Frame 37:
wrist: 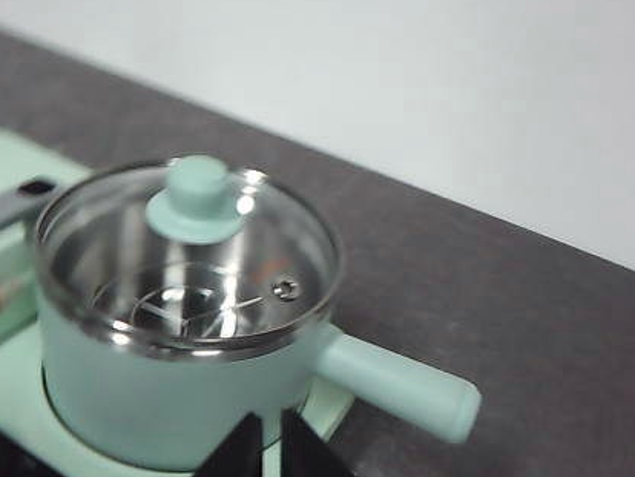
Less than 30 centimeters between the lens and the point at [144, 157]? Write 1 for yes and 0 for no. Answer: 0
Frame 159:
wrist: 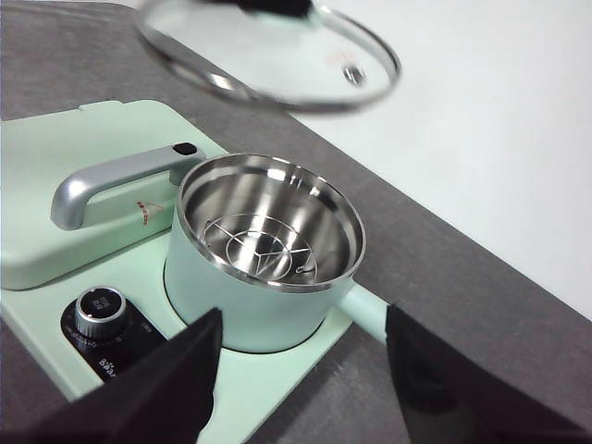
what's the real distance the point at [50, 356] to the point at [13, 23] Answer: 69.3 centimeters
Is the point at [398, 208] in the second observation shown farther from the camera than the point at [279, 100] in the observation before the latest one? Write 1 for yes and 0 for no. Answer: 0
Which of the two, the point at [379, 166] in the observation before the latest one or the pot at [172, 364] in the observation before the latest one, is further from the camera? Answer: the point at [379, 166] in the observation before the latest one
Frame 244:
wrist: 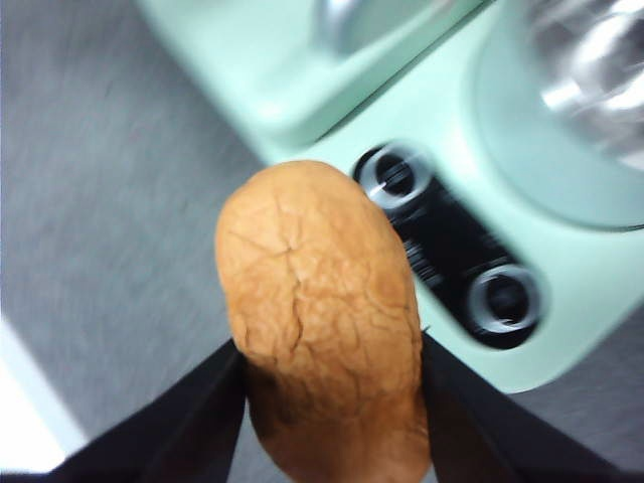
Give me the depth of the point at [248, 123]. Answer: 25.1 centimeters
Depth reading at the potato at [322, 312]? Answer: 10.4 centimeters
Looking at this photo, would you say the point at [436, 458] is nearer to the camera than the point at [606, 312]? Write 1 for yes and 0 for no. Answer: 1
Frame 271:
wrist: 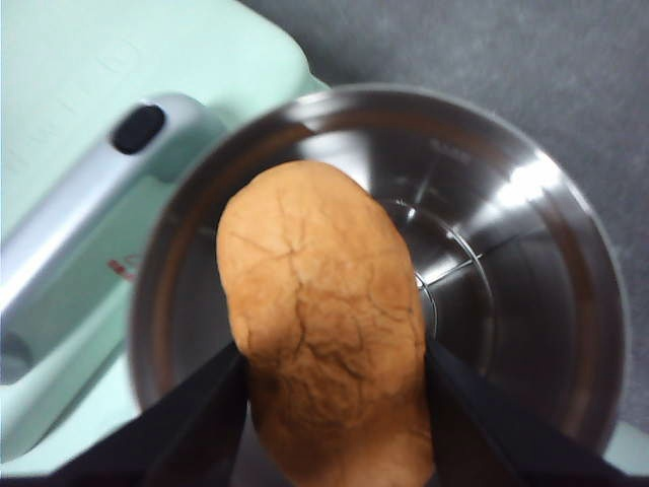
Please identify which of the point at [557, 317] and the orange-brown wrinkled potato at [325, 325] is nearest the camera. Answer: the orange-brown wrinkled potato at [325, 325]
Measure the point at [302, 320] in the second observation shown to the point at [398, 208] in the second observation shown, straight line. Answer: 41.3 centimeters
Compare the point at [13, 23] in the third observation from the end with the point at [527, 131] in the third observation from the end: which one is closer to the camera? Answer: the point at [527, 131] in the third observation from the end
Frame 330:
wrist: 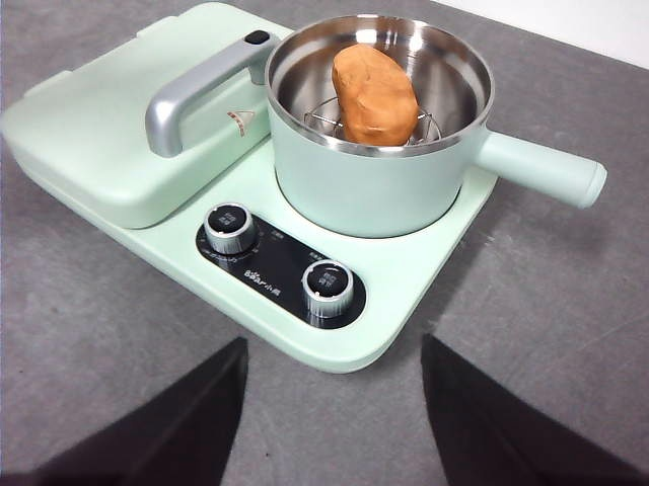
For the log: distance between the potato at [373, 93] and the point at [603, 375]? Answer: 26.4 centimeters
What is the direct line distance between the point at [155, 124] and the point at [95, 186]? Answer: 6.0 centimeters
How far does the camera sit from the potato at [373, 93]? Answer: 31.4 centimeters
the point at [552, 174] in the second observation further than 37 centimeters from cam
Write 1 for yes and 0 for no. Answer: 1
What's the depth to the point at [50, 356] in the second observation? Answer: 28.4 centimeters
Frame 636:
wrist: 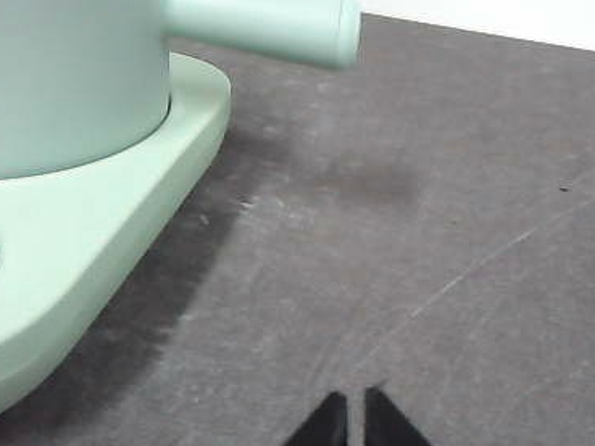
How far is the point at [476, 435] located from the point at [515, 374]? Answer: 4.1 centimeters
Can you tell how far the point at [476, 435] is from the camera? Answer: 27.1 centimeters
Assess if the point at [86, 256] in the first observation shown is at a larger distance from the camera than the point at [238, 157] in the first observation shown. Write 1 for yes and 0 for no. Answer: 0
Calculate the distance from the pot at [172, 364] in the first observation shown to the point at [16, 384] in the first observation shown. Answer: 12.6 centimeters
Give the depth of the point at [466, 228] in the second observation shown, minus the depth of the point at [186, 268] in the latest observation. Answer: 35.5 centimeters
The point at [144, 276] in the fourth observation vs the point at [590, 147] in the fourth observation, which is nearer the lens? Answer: the point at [144, 276] in the fourth observation
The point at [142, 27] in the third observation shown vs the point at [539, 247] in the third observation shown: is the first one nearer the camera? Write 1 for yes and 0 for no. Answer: 0
